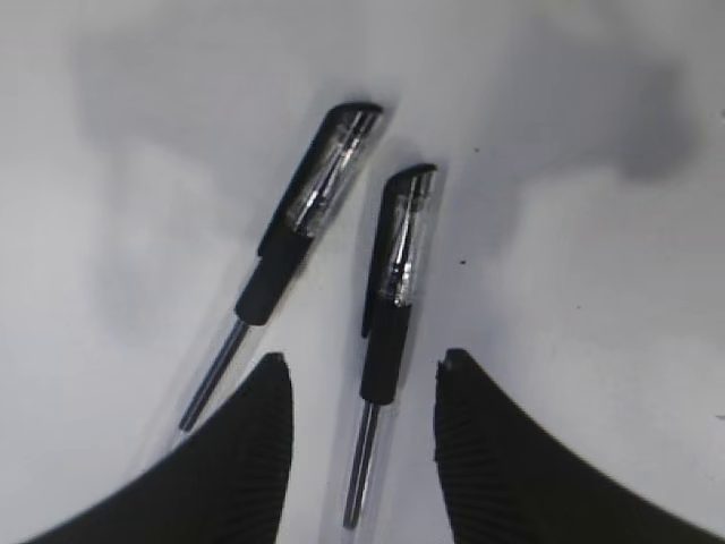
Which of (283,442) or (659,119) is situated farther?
(659,119)

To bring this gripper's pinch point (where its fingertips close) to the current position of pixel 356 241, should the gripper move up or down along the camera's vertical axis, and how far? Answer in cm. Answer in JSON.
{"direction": "up", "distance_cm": 2.8}

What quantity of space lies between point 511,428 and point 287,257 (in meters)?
0.083

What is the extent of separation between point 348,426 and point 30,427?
4.27 inches

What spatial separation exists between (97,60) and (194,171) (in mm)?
39

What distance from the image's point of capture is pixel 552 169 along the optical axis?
145 millimetres

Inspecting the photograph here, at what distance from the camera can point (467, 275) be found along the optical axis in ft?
0.508

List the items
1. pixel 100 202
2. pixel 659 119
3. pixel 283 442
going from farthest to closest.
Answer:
pixel 100 202 → pixel 659 119 → pixel 283 442

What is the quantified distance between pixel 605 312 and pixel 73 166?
0.511ft

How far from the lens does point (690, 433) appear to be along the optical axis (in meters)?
0.159

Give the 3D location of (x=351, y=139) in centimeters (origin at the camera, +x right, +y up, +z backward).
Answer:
(-0.4, 2.8, -14.2)

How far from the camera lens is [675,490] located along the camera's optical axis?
0.537 feet

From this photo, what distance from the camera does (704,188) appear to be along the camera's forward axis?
0.465ft

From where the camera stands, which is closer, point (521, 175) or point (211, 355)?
point (521, 175)

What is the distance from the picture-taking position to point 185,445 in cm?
8.2

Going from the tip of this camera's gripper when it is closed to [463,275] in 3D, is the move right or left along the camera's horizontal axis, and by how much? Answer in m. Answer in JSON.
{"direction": "right", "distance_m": 0.029}

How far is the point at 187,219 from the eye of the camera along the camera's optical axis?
0.161m

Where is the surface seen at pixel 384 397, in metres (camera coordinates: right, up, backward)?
(0.005, -0.041, -0.157)

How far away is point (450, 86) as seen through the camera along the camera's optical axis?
5.63 inches

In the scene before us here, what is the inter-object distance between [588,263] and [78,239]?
0.482 feet

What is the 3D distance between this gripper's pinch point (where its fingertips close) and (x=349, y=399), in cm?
5.2

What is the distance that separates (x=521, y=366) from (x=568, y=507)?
0.317ft

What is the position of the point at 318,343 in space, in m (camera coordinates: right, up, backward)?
(-0.014, -0.028, -0.166)

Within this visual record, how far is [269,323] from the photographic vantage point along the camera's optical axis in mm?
166

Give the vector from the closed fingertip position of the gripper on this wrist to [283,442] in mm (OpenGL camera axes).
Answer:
(-14, -11, 15)

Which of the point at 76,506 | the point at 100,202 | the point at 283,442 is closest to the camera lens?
the point at 283,442

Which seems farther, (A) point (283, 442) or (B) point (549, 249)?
(B) point (549, 249)
